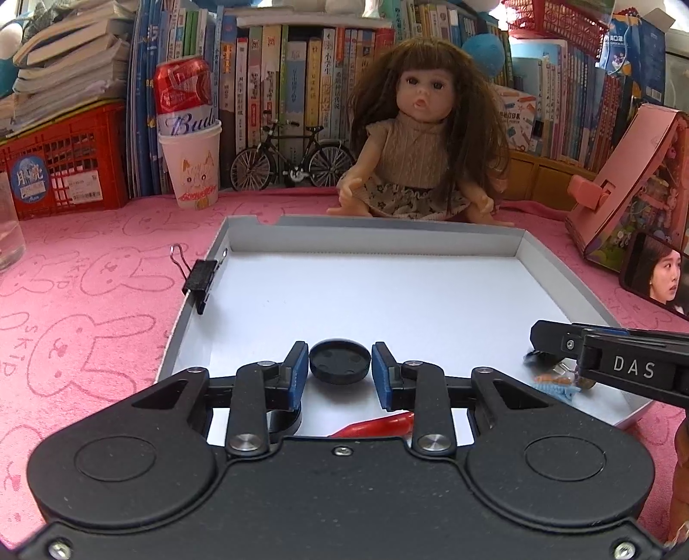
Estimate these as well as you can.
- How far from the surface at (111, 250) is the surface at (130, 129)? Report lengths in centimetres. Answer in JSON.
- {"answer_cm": 19.0}
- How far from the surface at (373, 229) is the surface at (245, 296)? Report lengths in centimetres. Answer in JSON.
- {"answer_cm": 12.7}
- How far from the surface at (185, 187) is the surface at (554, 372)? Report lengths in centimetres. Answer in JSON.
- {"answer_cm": 40.4}
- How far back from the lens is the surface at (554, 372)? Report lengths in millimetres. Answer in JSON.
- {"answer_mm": 177}
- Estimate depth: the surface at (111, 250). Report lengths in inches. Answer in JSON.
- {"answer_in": 10.5}
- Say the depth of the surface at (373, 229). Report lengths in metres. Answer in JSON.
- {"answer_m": 0.284}
